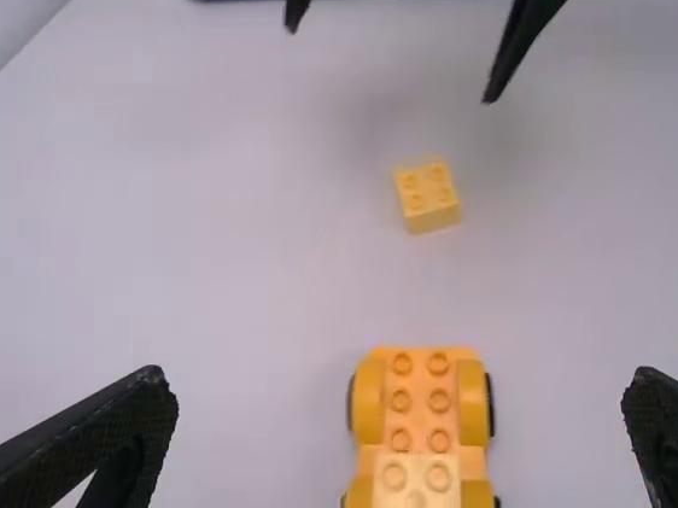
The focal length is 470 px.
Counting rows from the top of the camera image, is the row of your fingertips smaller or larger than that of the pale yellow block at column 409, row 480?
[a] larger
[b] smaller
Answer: [b]
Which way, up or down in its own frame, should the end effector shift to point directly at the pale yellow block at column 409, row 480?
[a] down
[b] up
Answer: [a]
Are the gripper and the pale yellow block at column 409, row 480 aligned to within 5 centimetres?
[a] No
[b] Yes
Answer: [a]
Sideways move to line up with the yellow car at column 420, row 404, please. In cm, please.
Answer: right 1.1 centimetres
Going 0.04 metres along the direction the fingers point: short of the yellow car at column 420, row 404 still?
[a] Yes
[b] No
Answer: [a]
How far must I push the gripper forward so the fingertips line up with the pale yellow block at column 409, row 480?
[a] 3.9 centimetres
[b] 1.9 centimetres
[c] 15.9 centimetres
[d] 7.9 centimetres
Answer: [a]
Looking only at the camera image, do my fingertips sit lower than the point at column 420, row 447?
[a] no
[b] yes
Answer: [a]
